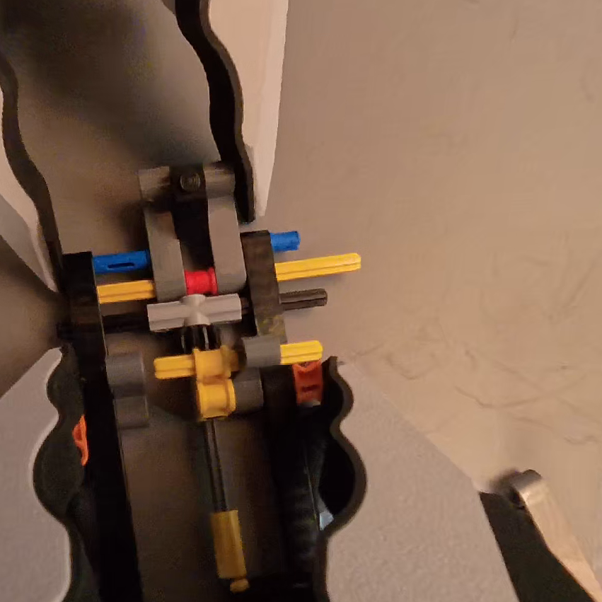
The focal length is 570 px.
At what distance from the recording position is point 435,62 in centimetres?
19.3

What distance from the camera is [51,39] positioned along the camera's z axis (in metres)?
0.169

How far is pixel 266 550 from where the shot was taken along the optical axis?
0.141m

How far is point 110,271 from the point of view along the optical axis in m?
0.149

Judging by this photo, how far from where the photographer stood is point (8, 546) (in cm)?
6.8

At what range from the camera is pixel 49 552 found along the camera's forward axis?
68mm

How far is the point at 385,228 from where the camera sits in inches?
6.87

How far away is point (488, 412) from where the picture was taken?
0.542 ft

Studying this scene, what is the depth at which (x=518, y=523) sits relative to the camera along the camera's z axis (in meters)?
0.087
